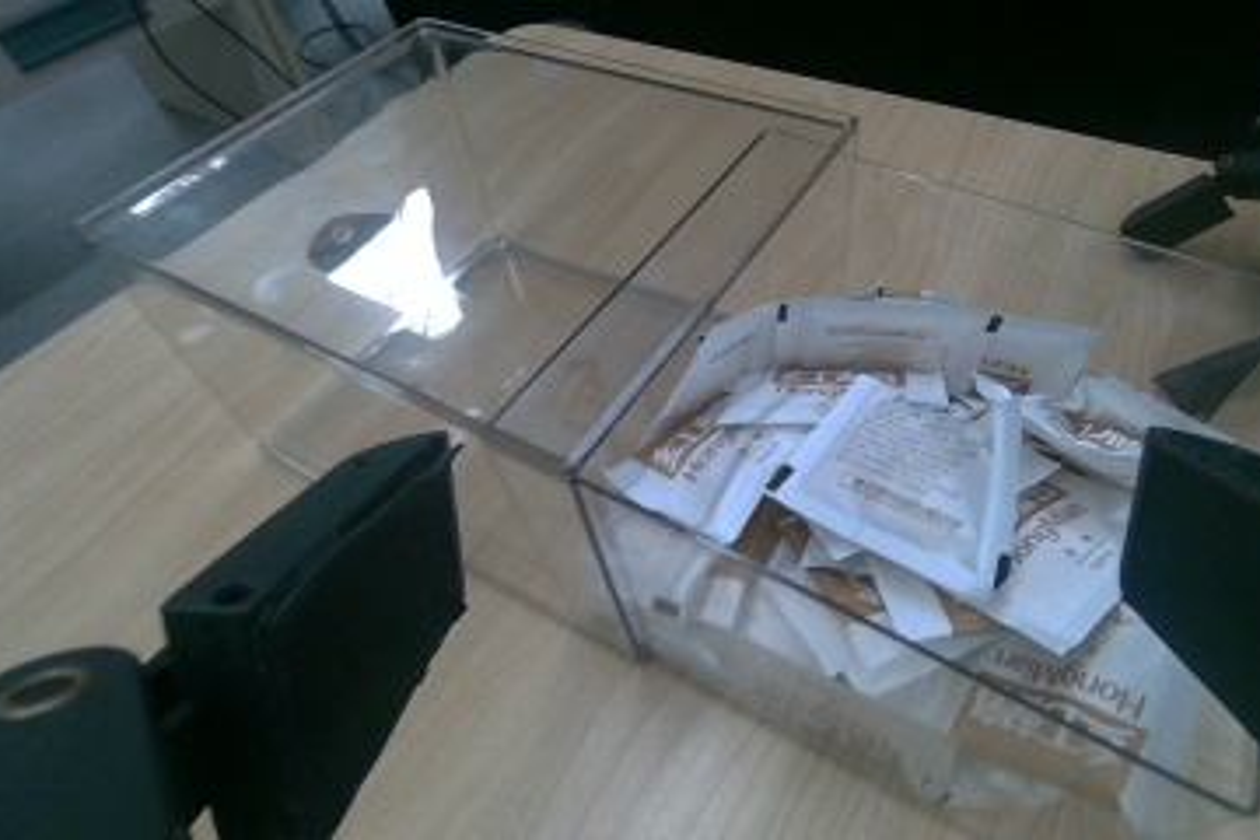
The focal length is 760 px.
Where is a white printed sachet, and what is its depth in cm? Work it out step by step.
Pixel: (897, 474)
Opposite edges: (874, 552), (949, 406)
Size in the image = sqrt((949 - 874)**2 + (552 - 406)**2) = 164 px
Real size ~ 4.5 cm
Depth = focal length * real size / size in the image = 760 * 4.5 / 164 = 20.9 cm
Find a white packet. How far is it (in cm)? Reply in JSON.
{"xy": [1093, 425], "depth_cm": 22.3}
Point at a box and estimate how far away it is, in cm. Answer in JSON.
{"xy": [456, 253], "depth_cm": 37.7}
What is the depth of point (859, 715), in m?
0.188
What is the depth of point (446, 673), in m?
0.247
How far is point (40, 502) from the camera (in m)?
0.301
